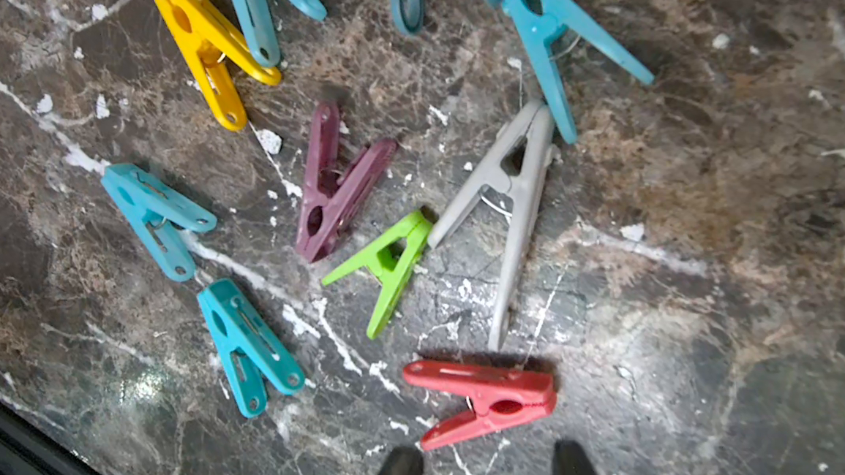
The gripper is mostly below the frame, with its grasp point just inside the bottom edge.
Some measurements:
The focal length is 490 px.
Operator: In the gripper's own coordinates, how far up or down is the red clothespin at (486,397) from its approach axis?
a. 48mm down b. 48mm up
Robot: a
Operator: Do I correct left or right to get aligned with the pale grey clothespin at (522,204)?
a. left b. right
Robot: b
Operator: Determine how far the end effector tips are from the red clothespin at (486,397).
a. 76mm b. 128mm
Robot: a
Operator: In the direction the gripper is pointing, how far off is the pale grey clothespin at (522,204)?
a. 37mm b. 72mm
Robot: b
